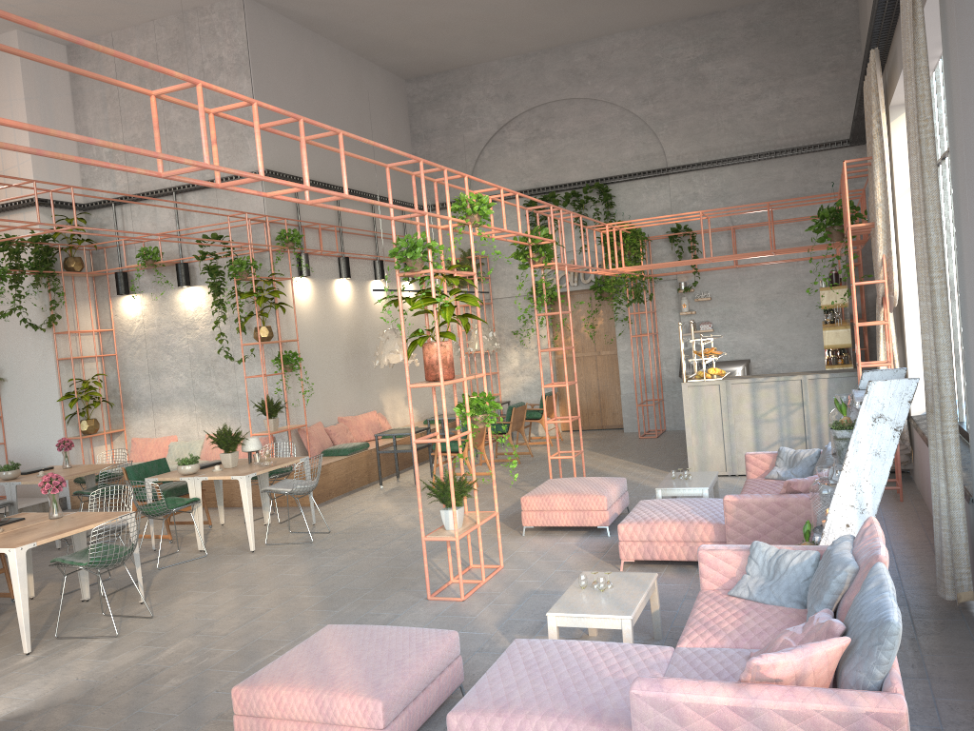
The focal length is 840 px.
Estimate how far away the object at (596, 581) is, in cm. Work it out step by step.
Opposite edges: (579, 584), (613, 583)
Actual size ≈ 21.3 cm
Size in the image = √((613 - 579)² + (584 - 583)²) = 34 px
Distance from the camera = focal length × actual size / size in the image = 840 × 21.3 / 34 = 526.2 cm
